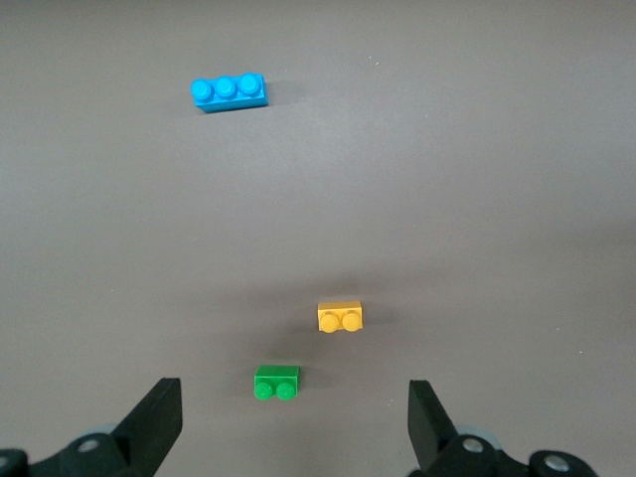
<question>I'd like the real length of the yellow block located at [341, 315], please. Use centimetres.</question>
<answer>About 6.2 cm.</answer>
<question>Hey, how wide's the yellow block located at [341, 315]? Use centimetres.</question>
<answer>Somewhere near 3.9 cm.</answer>
